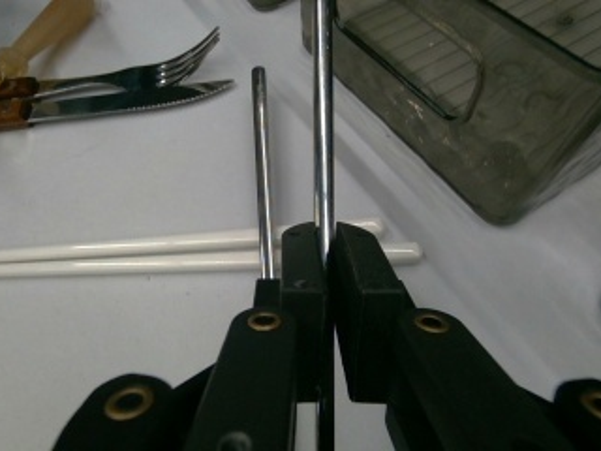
Question: Find the depth of point <205, 104>. Answer in a sentence.
Answer: It's roughly 212 millimetres from the lens.

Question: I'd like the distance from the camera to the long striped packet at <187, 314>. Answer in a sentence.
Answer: I can't spot any long striped packet.

Question: From this vantage point, how far off is the tabletop at <74, 367>? Tell me briefly.
Answer: About 148 millimetres.

Question: In this image, is point <132, 335> over 200 millimetres away from the camera?
Answer: No

